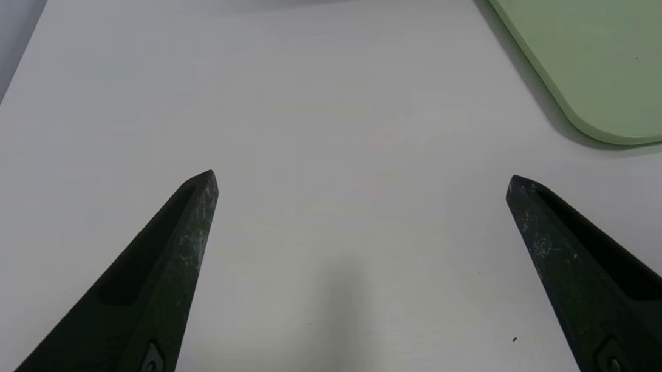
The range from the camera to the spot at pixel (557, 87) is 27.9 cm.
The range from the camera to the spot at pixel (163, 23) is 37.5 cm.
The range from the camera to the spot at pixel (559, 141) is 26.7 cm.
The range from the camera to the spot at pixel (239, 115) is 29.8 cm.
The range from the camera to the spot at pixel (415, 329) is 20.2 cm.
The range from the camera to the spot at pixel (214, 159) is 27.5 cm.
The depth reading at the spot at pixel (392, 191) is 25.2 cm.
